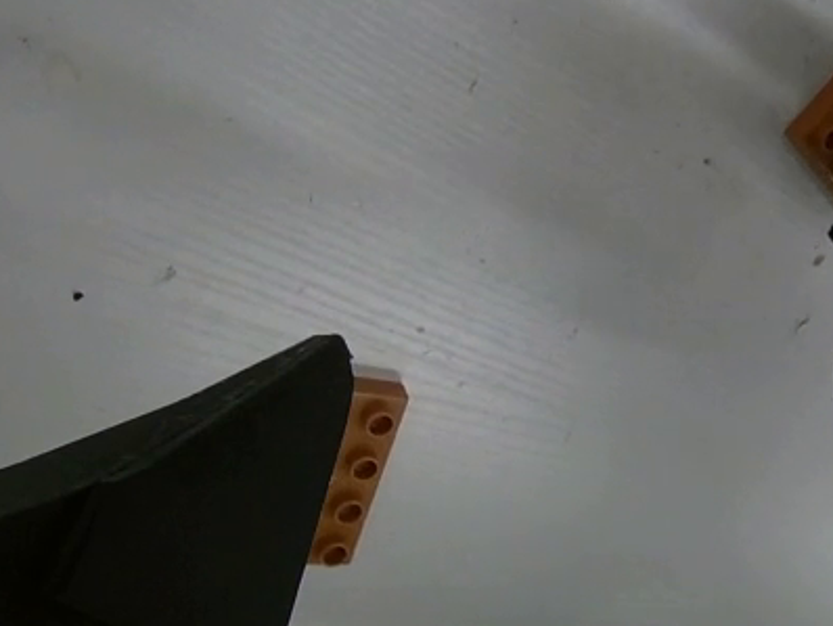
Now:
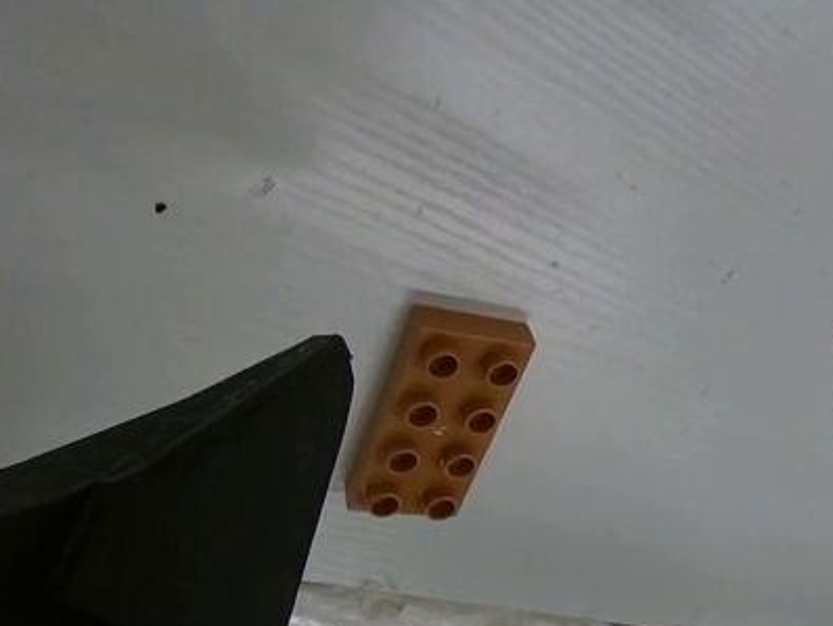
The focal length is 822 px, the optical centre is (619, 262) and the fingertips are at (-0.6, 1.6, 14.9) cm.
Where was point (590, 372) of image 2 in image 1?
[460, 423]
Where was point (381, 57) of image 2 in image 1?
[262, 165]
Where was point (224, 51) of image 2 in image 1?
[131, 165]
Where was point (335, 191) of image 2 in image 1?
[228, 275]
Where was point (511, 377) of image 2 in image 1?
[388, 427]
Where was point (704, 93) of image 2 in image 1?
[532, 180]
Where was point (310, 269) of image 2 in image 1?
[208, 342]
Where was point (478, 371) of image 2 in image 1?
[359, 423]
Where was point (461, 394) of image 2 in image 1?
[345, 444]
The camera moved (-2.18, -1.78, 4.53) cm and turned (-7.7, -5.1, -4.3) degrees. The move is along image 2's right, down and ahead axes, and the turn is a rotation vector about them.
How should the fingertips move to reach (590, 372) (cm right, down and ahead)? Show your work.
Same point in image 1: (460, 423)
Lens distortion: small
With the camera's turn undone = (460, 423) rotated by (7.7, 5.1, 4.3) degrees = (530, 300)
Disparity in y = 300 − 372 = -72 px
Pixels from centre = 300 − 262 = 38 px
Depth = (focal length × move down − pixels from centre × move ahead) / disparity = (822 × (-1.78) − 38 × 4.53) / (-72) = (-1463.16 − 172.14) / (-72) = -1635.3 / (-72) = 22.7 cm
Right of the camera = (x − centre x) × depth / focal length = (590 − 619) × 22.7 / 822 = -0.8 cm
Down from the camera = (y − centre y) × depth / focal length = (372 − 262) × 22.7 / 822 = 3.0 cm
From the fingertips = (right, down, depth) − fingertips = (-0.8, 3.0, 22.7) − (-0.6, 1.6, 14.9) = (-0.2, 1.4, 7.8) cm
Is that point where the fingertips would close? no
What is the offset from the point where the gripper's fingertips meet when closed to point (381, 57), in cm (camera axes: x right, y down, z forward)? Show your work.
Same point in image 1: (262, 165)
Lens distortion: small, but the shift is too small to rely on once the turn is undone
Depth by eye ≈ 16.9 cm
Right of the camera = (x − centre x) × depth / focal length = (381 − 619) × 16.9 / 822 = -4.9 cm
Down from the camera = (y − centre y) × depth / focal length = (57 − 262) × 16.9 / 822 = -4.2 cm
From the fingertips = (right, down, depth) − fingertips = (-4.9, -4.2, 16.9) − (-0.6, 1.6, 14.9) = (-4.3, -5.8, 2.0) cm
Is that point where the fingertips would close? no
